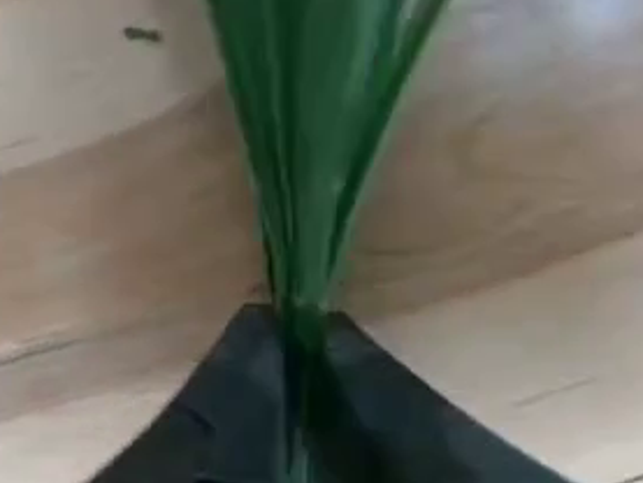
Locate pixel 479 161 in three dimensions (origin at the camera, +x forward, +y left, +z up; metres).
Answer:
(0.090, -0.018, 0.009)

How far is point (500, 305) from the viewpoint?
0.315ft

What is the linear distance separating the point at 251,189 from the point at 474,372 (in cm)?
3.7

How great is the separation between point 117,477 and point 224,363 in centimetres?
2.5

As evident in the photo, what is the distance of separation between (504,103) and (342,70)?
1.9cm

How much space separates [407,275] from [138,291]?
0.033 m

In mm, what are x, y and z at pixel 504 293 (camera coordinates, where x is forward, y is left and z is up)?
(96, -22, -6)

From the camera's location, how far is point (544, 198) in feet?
0.302

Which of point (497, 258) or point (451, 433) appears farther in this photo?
point (497, 258)

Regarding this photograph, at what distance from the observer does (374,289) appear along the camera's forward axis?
95 mm

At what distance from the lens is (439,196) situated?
0.302 ft

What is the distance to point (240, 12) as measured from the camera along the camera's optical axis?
0.084m

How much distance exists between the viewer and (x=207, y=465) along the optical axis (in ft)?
0.207

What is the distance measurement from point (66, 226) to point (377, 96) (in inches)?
1.58

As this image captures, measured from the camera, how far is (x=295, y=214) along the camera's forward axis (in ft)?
0.301

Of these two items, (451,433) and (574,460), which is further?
(574,460)

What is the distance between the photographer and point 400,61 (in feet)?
0.288

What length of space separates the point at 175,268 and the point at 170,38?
0.027 metres

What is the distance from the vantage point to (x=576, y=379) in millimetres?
100

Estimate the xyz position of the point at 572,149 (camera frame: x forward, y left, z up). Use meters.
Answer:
(0.090, -0.028, 0.011)
